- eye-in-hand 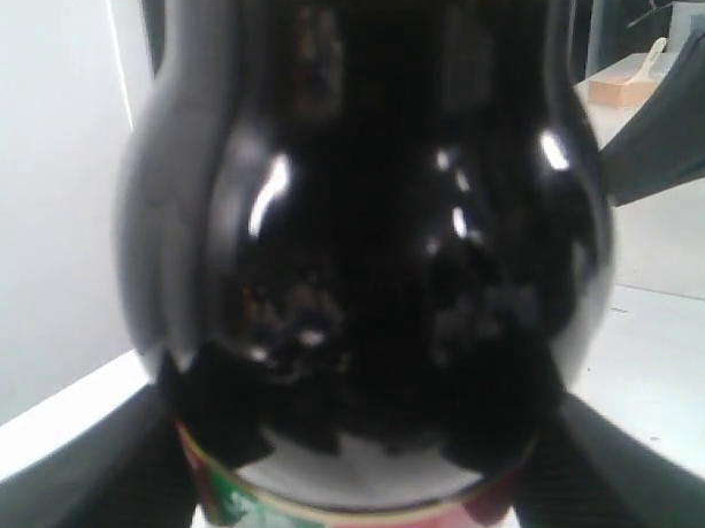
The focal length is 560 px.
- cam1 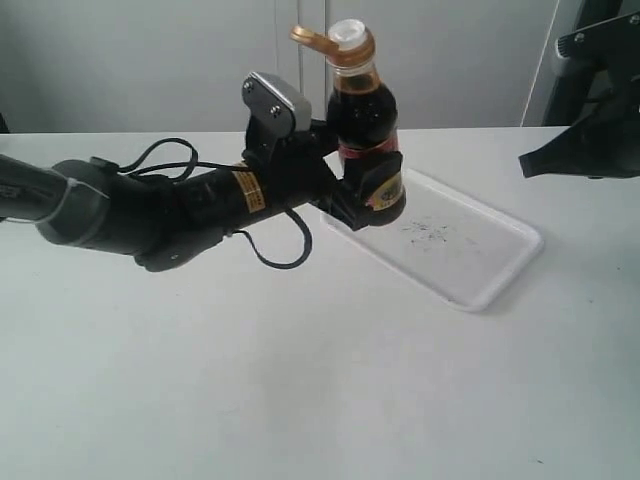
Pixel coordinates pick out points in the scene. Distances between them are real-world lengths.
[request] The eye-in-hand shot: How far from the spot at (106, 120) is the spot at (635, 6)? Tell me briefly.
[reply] 2.501 m or so.
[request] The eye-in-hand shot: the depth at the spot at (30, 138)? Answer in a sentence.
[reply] The spot at (30, 138) sits about 0.814 m away.
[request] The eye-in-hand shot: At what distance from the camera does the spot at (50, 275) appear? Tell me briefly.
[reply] Somewhere near 0.882 m.
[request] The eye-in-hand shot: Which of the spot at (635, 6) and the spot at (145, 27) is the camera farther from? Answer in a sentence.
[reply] The spot at (635, 6) is farther.
